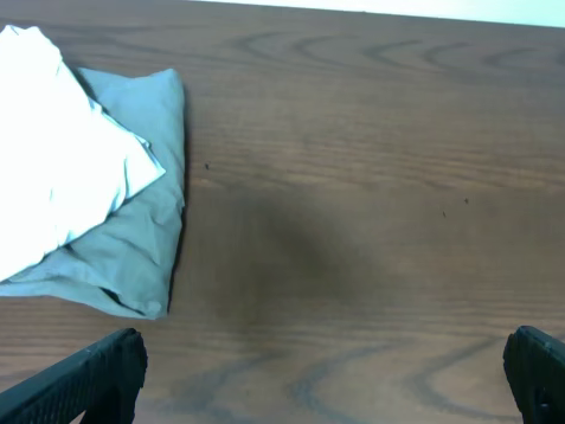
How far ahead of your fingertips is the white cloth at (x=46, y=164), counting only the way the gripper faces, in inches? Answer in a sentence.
Moving straight along its axis, the tool tip reaches the level of the white cloth at (x=46, y=164) after 9.6 inches.

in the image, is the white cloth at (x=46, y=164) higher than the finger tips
Yes.

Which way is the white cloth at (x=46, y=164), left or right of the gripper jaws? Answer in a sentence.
Relative to the gripper, the white cloth at (x=46, y=164) is on the left.

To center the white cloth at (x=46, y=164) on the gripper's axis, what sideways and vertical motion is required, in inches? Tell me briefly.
You'd move 9.6 inches to the left and 1.4 inches down.

